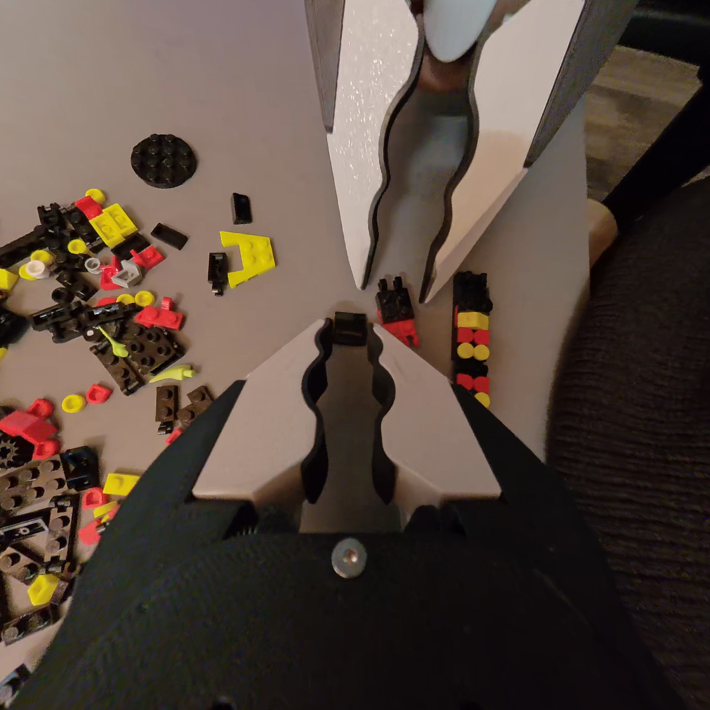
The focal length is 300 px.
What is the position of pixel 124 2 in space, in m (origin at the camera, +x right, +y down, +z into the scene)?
(-0.142, -0.217, 0.183)

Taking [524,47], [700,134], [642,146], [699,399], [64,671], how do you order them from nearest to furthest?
[64,671] < [524,47] < [699,399] < [700,134] < [642,146]

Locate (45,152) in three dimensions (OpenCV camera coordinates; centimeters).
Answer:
(-16.4, -10.7, 15.8)

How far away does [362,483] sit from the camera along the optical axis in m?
0.140

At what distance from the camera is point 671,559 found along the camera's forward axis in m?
0.112

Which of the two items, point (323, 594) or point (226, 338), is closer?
point (323, 594)

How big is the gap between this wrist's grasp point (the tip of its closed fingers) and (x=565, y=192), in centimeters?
16.4

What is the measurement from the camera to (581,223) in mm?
184

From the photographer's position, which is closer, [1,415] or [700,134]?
[1,415]

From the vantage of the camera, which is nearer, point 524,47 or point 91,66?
point 524,47

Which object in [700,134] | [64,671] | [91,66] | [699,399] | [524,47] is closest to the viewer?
[64,671]

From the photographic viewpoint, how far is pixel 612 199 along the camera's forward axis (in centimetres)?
29.6

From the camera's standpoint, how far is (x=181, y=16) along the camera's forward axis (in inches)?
7.31

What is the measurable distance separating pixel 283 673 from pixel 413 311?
0.476 feet

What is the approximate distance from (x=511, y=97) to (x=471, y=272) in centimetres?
7.3

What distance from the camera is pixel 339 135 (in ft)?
0.364

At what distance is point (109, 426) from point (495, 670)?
16.0 centimetres

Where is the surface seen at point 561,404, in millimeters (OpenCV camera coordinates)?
(102, 24, 147)

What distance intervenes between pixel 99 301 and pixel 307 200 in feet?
0.384

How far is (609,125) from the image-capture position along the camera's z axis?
1.179 metres

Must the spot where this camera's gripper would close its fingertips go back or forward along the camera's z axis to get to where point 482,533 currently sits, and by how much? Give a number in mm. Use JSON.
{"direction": "back", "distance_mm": 95}

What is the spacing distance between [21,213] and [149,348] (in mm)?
101

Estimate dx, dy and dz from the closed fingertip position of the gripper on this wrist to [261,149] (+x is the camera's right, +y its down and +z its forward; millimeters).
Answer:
(-54, -105, 20)

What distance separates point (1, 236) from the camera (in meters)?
0.147

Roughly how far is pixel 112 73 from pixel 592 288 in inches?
11.93

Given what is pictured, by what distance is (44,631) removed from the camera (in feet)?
0.382

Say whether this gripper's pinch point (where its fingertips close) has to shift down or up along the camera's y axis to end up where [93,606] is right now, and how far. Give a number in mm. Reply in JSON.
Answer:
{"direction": "down", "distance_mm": 55}
